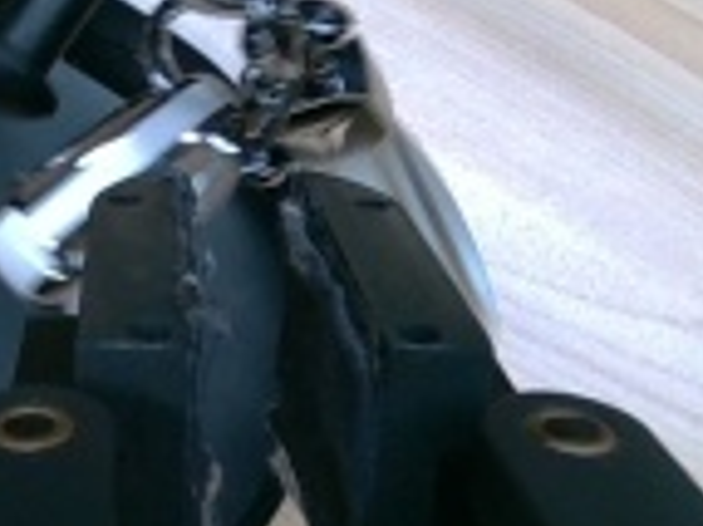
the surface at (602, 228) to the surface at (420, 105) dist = 5.5 centimeters
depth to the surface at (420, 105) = 27.8 centimeters
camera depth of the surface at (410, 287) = 8.9 centimeters
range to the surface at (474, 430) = 8.0 centimeters
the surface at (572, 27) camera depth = 28.9 centimeters
